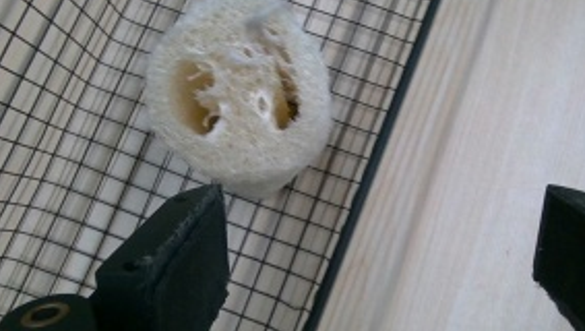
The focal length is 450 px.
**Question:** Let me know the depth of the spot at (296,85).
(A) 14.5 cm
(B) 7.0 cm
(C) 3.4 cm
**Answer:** (A)

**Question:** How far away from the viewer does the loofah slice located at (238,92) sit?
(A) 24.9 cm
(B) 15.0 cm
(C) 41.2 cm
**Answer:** (B)

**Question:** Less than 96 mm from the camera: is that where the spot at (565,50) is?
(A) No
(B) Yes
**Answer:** (A)

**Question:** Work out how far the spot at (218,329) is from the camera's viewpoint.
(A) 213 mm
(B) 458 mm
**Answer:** (A)

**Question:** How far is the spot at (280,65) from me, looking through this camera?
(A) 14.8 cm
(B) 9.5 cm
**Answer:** (A)

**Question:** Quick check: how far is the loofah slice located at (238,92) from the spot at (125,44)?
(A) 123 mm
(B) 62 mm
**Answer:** (A)

